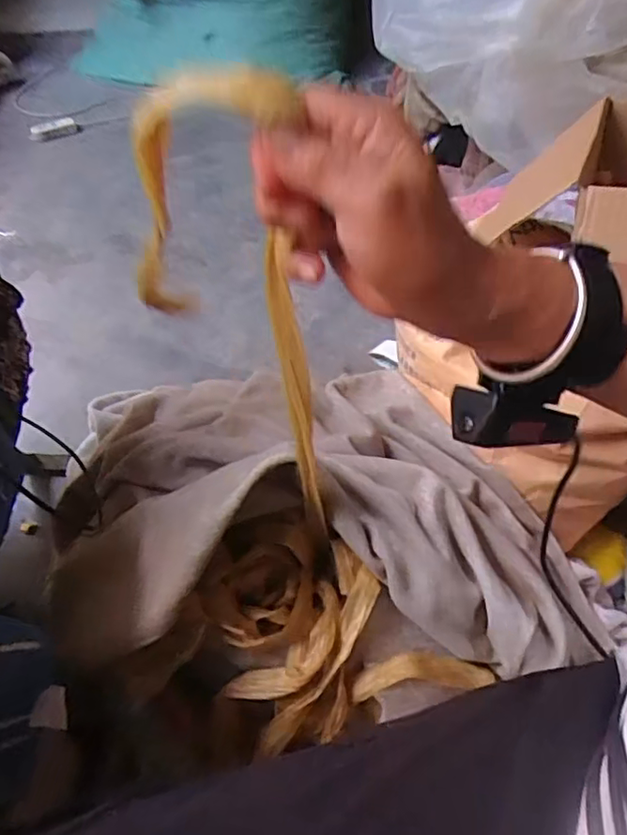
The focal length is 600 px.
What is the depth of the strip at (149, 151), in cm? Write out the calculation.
Edges: (291, 82), (315, 533)
True span ≈ 29.7 cm
Span in pixels = √((315 − 291)² + (533 − 82)²) = 452 px
Depth = focal length × true span / span in pixels = 600 × 29.7 / 452 = 39.4 cm
